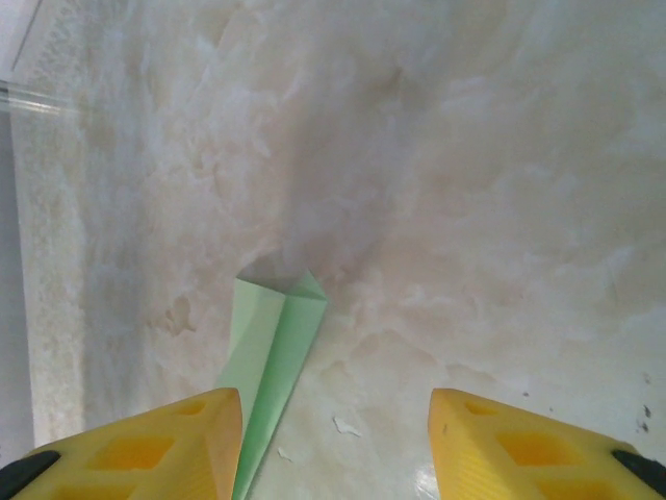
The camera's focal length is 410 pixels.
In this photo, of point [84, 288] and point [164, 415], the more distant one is point [84, 288].
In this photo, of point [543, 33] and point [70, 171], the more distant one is point [70, 171].
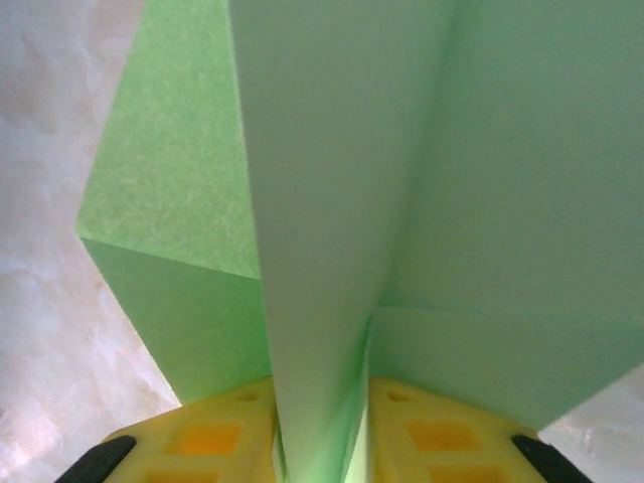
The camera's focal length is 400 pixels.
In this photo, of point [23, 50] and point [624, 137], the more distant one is point [23, 50].
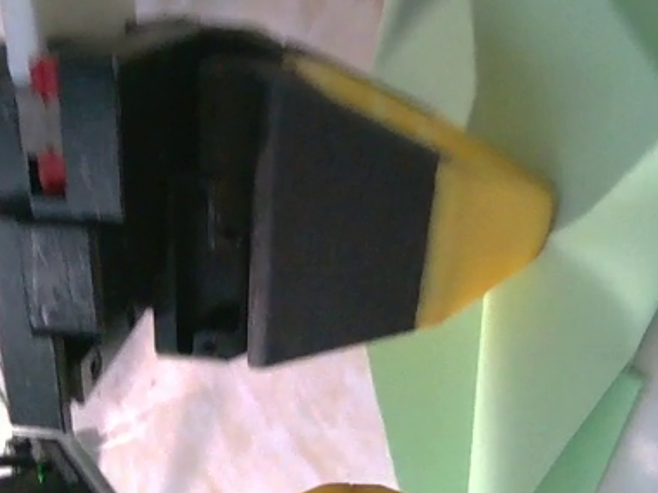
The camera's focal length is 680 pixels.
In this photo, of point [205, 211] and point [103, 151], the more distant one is point [205, 211].
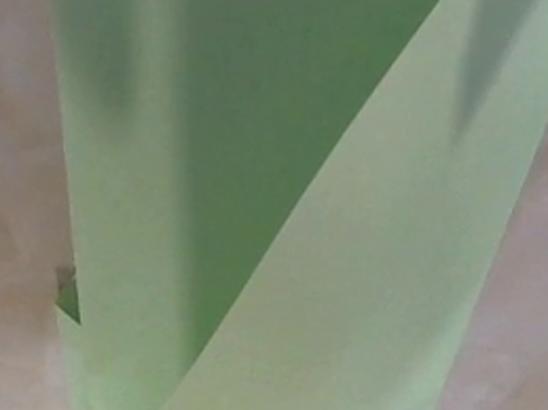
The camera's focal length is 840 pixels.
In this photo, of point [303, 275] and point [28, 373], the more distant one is point [28, 373].
